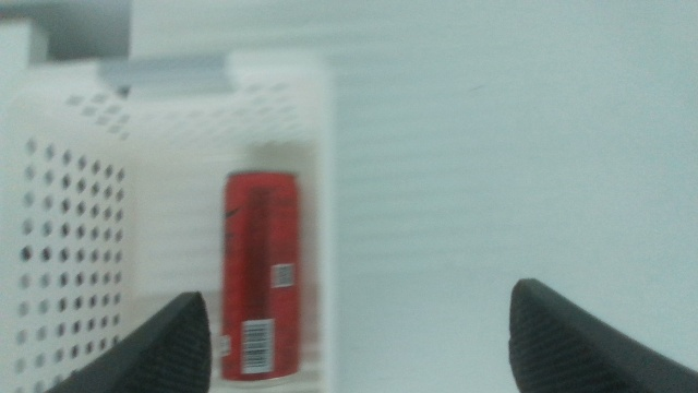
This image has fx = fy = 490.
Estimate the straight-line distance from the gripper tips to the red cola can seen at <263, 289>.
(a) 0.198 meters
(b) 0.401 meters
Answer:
(a) 0.198 meters
